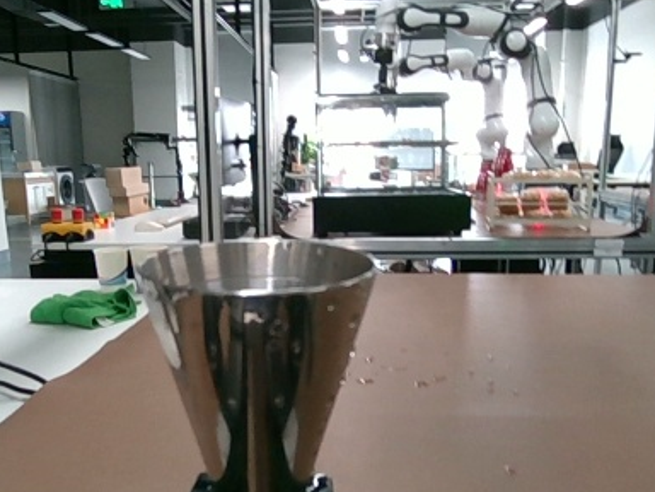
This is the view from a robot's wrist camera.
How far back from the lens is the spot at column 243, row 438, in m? approx. 0.125 m
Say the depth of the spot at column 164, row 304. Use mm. approx. 119 mm
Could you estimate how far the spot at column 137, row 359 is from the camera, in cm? approx. 82.4 cm
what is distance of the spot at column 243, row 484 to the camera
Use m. approx. 0.130 m
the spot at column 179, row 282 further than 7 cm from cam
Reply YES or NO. YES
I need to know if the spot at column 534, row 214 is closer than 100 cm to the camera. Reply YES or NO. NO
